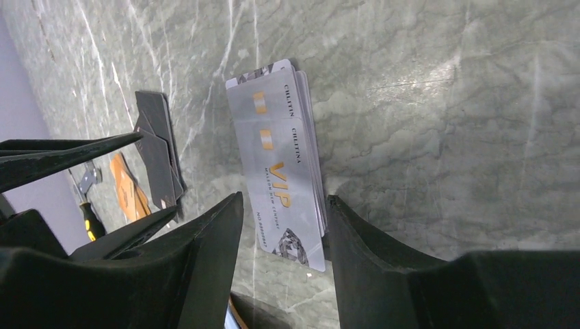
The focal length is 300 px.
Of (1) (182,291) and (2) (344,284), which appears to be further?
(2) (344,284)

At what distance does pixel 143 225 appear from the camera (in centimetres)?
19.4

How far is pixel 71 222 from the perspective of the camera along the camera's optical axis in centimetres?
69.8

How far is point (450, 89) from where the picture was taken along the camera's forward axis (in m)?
0.102

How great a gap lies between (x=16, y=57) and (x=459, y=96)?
0.861m

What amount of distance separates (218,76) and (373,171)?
0.377ft

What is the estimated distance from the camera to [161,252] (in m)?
0.075

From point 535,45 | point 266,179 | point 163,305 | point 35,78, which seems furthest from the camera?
point 35,78

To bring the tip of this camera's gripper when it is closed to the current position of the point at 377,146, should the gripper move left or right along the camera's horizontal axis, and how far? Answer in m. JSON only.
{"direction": "right", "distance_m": 0.041}

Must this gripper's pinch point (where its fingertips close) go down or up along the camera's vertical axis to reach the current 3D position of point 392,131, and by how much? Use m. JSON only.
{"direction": "up", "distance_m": 0.032}

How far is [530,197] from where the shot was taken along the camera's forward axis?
0.095 metres

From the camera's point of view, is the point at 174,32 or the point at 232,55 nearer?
the point at 232,55

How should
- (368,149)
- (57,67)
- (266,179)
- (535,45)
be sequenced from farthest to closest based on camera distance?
(57,67) → (266,179) → (368,149) → (535,45)

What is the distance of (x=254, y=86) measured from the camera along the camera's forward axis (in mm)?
160

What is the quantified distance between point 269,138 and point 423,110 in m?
0.081

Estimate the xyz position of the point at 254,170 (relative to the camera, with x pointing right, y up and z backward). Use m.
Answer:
(-0.025, -0.004, -0.181)

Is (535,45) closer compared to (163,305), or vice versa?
(163,305)

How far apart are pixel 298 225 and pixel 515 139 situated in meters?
0.110

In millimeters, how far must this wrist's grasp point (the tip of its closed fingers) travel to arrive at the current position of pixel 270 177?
27

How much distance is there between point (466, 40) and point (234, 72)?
0.398 feet

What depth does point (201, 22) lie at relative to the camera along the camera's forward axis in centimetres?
18.1

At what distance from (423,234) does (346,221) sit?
1.69 inches

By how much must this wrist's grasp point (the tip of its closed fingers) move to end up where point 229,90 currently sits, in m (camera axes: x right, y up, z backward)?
(-0.033, 0.061, -0.027)

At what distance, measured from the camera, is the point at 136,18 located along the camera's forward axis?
23.4cm

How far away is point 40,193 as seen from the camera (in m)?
0.658

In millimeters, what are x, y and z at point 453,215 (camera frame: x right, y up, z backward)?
(61, -20, -114)

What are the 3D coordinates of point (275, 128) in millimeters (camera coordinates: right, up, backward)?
(-11, 18, -158)
